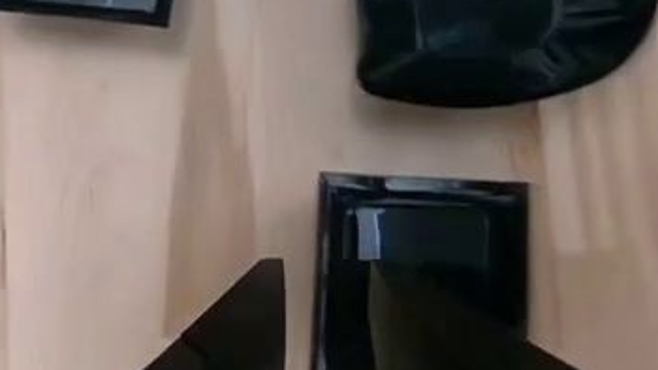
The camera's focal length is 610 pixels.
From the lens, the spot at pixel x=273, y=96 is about 20 cm away.
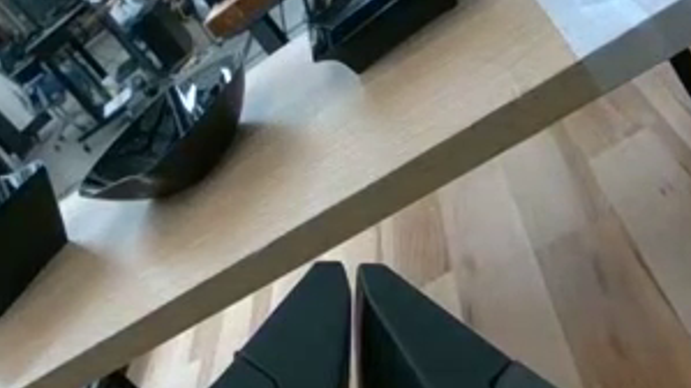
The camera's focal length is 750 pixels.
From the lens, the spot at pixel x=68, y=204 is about 44 cm away.
